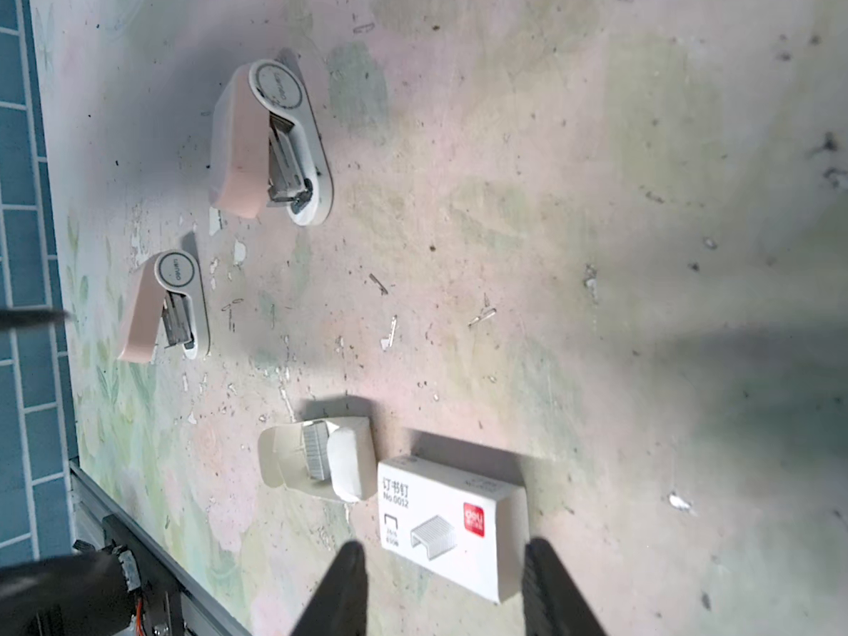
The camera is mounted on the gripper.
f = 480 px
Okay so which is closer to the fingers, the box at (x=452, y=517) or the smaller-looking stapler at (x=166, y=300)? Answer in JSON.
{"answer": "box"}
